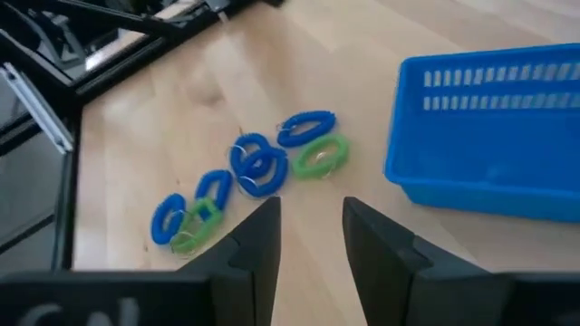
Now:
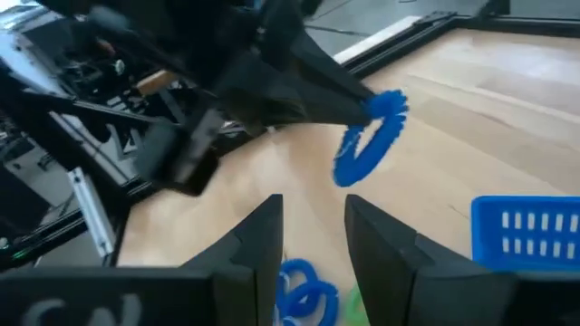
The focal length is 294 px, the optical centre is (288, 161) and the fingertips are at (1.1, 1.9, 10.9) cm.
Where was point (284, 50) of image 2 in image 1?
out of view
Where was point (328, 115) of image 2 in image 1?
out of view
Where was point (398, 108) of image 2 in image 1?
out of view
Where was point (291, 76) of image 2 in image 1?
out of view
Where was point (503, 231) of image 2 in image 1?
[424, 90]
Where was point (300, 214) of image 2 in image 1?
[254, 96]
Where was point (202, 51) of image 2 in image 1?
out of view
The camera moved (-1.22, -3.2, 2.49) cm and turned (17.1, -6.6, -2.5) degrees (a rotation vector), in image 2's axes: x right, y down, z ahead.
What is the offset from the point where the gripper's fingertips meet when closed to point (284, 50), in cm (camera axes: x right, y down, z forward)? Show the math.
Same point in image 1: out of view, so can't triangulate
Estimated depth ≈ 15.7 cm
Right of the camera = (x - centre x) * depth / focal length = (284 - 288) * 15.7 / 294 = -0.2 cm
Down from the camera = (y - centre y) * depth / focal length = (50 - 161) * 15.7 / 294 = -5.9 cm
Offset = (right, down, depth) - fingertips = (-0.2, -5.9, 15.7) - (1.1, 1.9, 10.9) = (-1.3, -7.8, 4.8) cm
If I closed now, would that point be between the fingertips? no
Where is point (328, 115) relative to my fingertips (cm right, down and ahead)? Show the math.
Same point in image 1: out of view, so can't triangulate
Estimated depth ≈ 16.2 cm
Right of the camera = (x - centre x) * depth / focal length = (328 - 288) * 16.2 / 294 = 2.2 cm
Down from the camera = (y - centre y) * depth / focal length = (115 - 161) * 16.2 / 294 = -2.5 cm
Offset = (right, down, depth) - fingertips = (2.2, -2.5, 16.2) - (1.1, 1.9, 10.9) = (1.1, -4.4, 5.3) cm
If I closed now, would that point be between the fingertips? no
